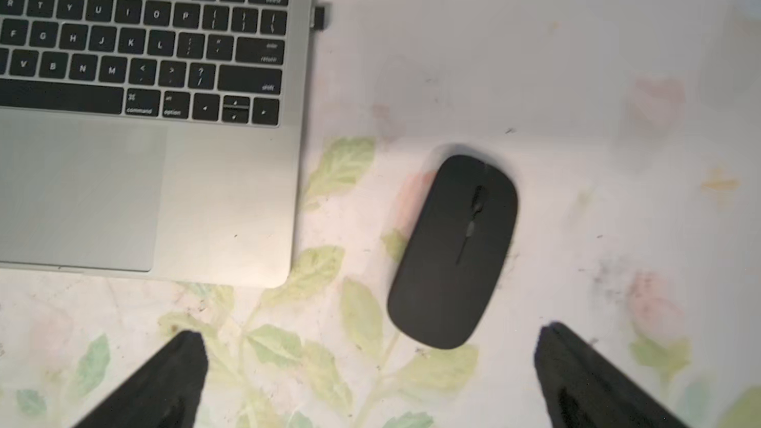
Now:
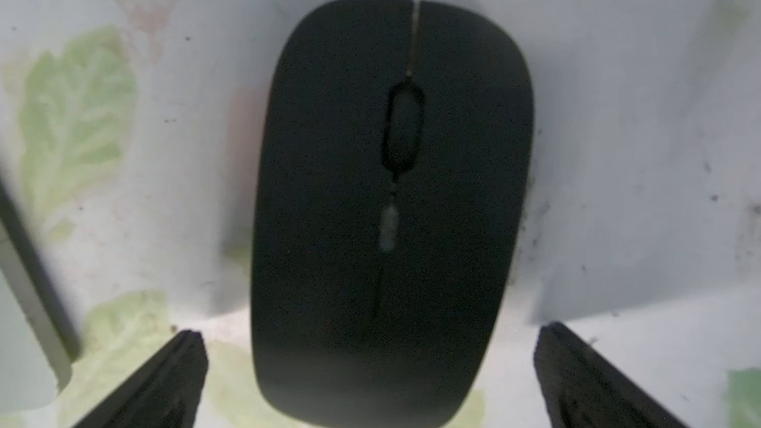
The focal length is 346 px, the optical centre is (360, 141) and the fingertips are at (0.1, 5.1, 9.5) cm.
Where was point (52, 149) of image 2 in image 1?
[328, 172]
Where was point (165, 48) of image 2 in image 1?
[389, 150]
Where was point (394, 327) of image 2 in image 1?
[462, 271]
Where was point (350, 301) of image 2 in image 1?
[446, 256]
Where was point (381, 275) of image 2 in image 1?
[464, 245]
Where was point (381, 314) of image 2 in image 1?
[460, 262]
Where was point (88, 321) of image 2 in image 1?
[301, 254]
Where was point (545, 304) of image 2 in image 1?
[512, 302]
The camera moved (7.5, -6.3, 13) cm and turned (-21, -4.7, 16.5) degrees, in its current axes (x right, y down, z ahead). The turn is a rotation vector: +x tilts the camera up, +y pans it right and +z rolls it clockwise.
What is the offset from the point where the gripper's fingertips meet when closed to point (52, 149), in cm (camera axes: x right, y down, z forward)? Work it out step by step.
In image 1: (328, 172)
Lens distortion: small
Corrected for the turn = (328, 172) rotated by (21, 4.7, -16.5) degrees = (348, 48)
Shift in x = 348 - 52 = 296 px
Pixels from centre = 348 - 360 = -12 px
Depth = (focal length * move right - pixels from centre * move ahead) / shift = (346 * 7.5 - (-12) * 13) / 296 = (2595 - (-156)) / 296 = 2751 / 296 = 9.3 cm
Right of the camera = (x - centre x) * depth / focal length = (52 - 360) * 9.3 / 346 = -8.3 cm
Down from the camera = (y - centre y) * depth / focal length = (149 - 141) * 9.3 / 346 = 0.2 cm
Offset = (right, down, depth) - fingertips = (-8.3, 0.2, 9.3) - (0.1, 5.1, 9.5) = (-8.4, -4.9, -0.2) cm
Between the fingers? no
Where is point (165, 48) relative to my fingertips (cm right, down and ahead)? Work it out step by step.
In image 1: (389, 150)
Lens distortion: small
Corrected for the turn = (389, 150) rotated by (21, 4.7, -16.5) degrees = (403, 6)
Shift in x = 403 - 165 = 238 px
Pixels from centre = 403 - 360 = 43 px
Depth = (focal length * move right - pixels from centre * move ahead) / shift = (346 * 7.5 - 43 * 13) / 238 = (2595 - 559) / 238 = 2036 / 238 = 8.6 cm
Right of the camera = (x - centre x) * depth / focal length = (165 - 360) * 8.6 / 346 = -4.8 cm
Down from the camera = (y - centre y) * depth / focal length = (48 - 141) * 8.6 / 346 = -2.3 cm
Offset = (right, down, depth) - fingertips = (-4.8, -2.3, 8.6) - (0.1, 5.1, 9.5) = (-4.9, -7.4, -0.9) cm
Between the fingers? no
